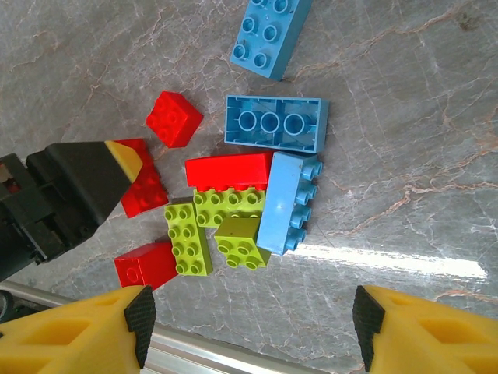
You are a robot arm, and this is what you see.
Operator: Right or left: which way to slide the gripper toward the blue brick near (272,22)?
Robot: right
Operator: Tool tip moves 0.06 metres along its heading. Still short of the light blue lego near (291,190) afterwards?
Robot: yes
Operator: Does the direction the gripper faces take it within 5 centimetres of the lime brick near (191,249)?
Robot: no
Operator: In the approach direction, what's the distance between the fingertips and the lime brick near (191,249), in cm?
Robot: 13.9 centimetres
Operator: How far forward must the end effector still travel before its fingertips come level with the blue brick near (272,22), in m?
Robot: 0.137 metres
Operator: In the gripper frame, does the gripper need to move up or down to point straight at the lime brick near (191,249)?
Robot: down
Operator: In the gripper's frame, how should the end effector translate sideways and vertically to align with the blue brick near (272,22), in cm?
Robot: right by 1.2 centimetres, then up by 8.0 centimetres
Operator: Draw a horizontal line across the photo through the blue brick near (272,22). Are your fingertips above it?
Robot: no
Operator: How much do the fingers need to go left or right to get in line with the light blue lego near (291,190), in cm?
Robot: right by 2.3 centimetres
